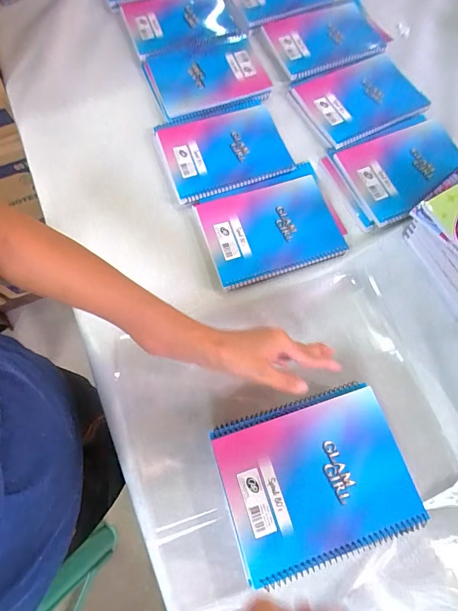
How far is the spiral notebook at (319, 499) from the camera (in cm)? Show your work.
Endpoints: (231, 522), (402, 454)
Real size ≈ 20.1 cm
Size in pixels = √((402 - 231)² + (522 - 454)²) = 184 px
Focal length ≈ 350 px
Depth = focal length × real size / size in pixels = 350 × 20.1 / 184 = 38.2 cm
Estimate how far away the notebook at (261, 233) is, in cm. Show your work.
Endpoints: (210, 258), (333, 211)
Real size ≈ 20.6 cm
Size in pixels = √((333 - 210)² + (258 - 211)²) = 132 px
Depth = focal length × real size / size in pixels = 350 × 20.6 / 132 = 54.6 cm
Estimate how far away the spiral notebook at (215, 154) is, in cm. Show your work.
Endpoints: (164, 168), (278, 131)
Real size ≈ 20.4 cm
Size in pixels = √((278 - 164)² + (168 - 131)²) = 120 px
Depth = focal length × real size / size in pixels = 350 × 20.4 / 120 = 59.5 cm
